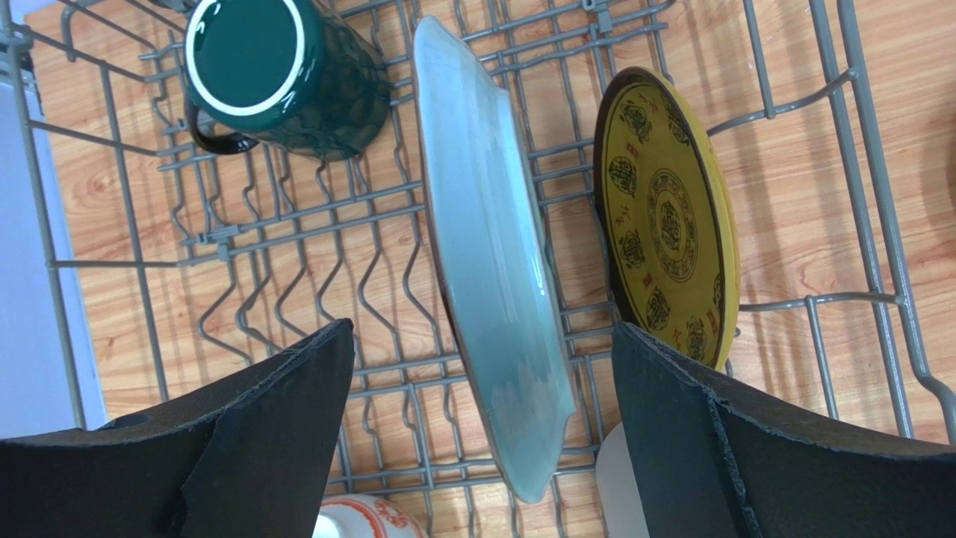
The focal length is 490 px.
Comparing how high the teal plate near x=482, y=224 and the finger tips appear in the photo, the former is higher.
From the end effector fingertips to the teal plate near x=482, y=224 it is 4 centimeters.
